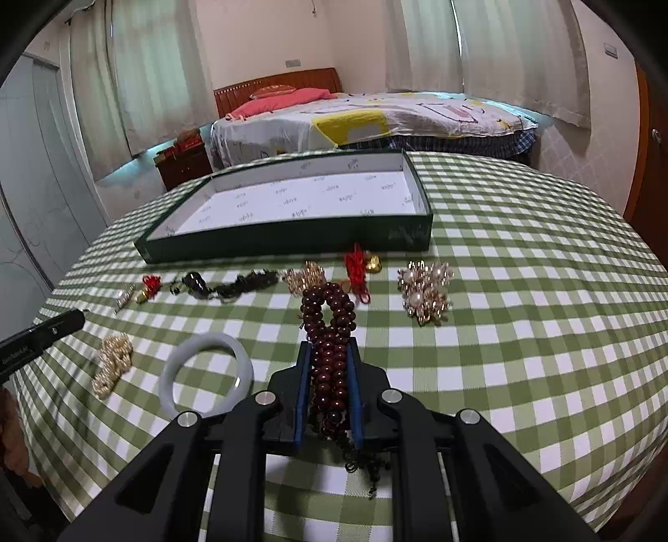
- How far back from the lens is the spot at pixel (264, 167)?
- Approx. 37.4 centimeters
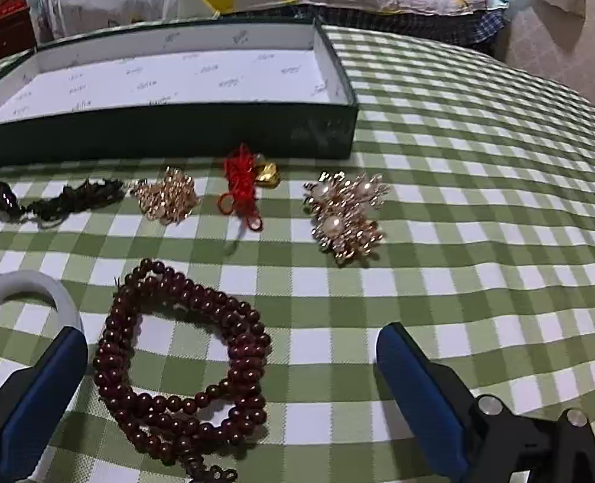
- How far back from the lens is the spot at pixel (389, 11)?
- Approx. 76.8 centimeters
